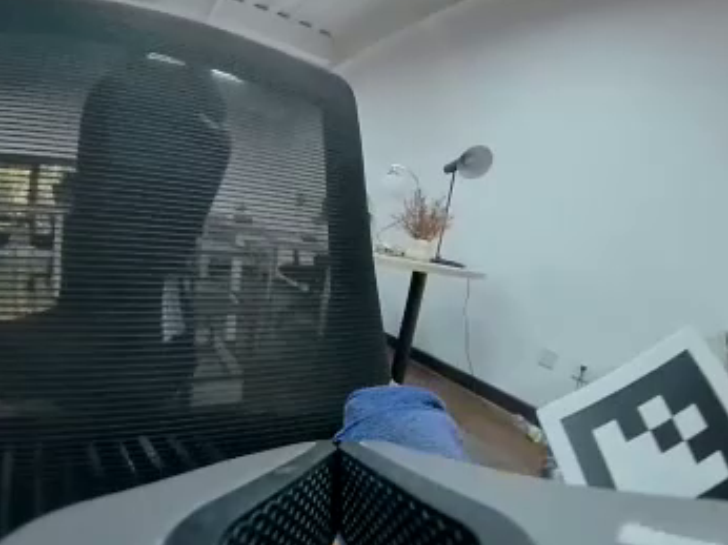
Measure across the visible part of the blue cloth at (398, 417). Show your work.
Real size ≈ 6.9 cm
Edge pixels: (345, 410), (456, 426)
Size in pixels = √((456 − 345)² + (426 − 410)²) = 112 px
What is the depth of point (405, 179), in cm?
134.7
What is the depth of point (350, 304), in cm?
25.6
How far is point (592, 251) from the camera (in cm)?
127.1
